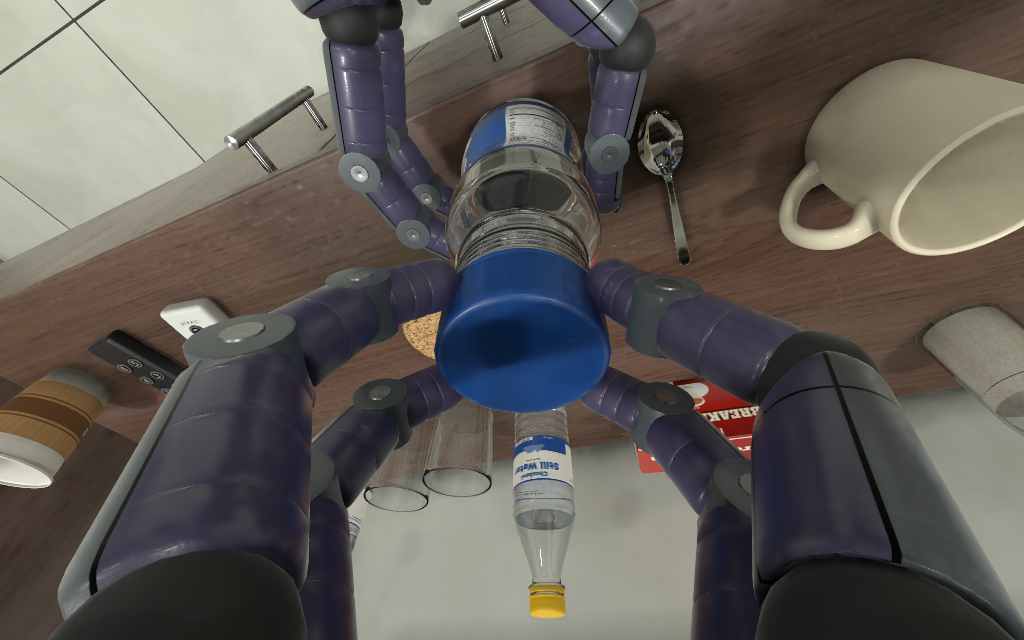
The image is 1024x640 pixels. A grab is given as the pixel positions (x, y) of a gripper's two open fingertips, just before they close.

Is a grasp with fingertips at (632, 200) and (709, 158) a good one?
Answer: Yes

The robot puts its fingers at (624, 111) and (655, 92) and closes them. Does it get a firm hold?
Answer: No

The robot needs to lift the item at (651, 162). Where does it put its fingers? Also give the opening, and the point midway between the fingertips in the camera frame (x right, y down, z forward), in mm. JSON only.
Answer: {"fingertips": [[648, 195], [687, 176]], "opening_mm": 29, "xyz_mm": [115, -99, 288]}

